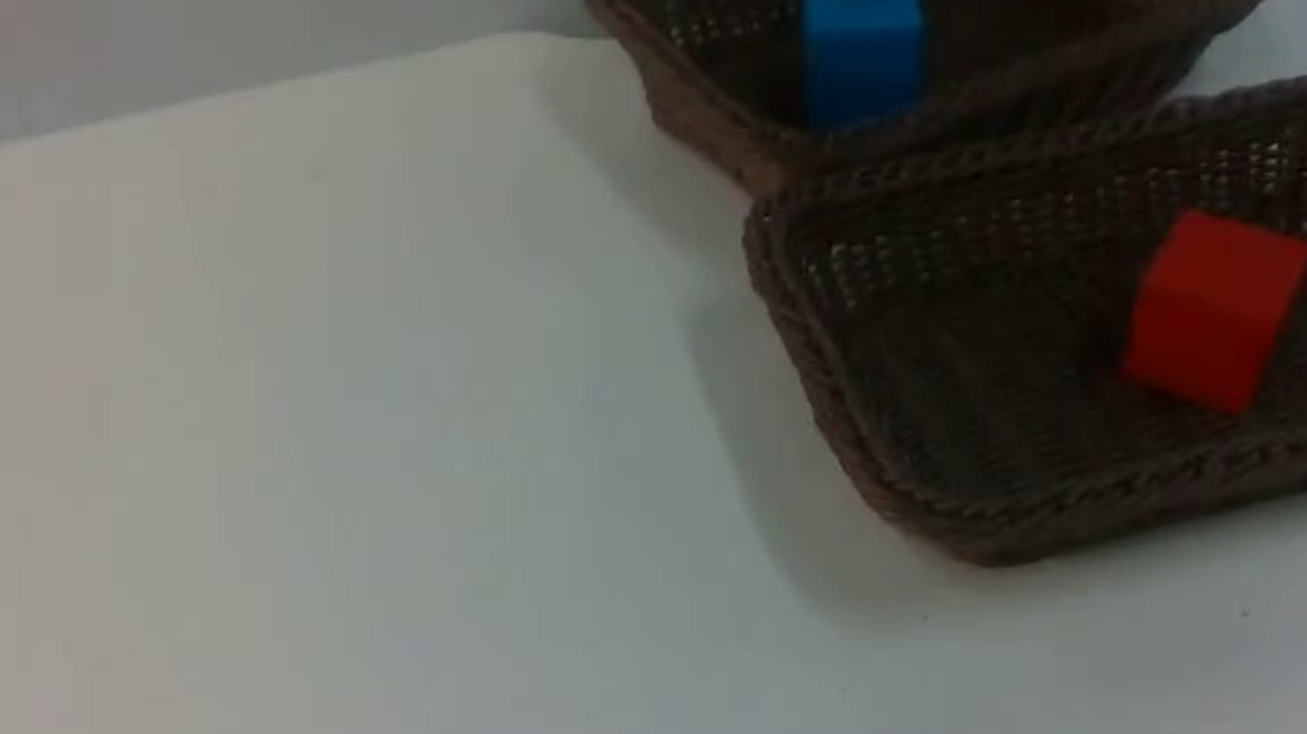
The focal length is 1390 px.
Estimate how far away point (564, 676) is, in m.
0.480
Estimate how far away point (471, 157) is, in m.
0.677
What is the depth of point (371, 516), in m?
0.530
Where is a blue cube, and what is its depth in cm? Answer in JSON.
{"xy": [860, 10], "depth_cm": 62.0}
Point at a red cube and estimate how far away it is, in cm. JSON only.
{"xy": [1219, 289], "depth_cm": 50.6}
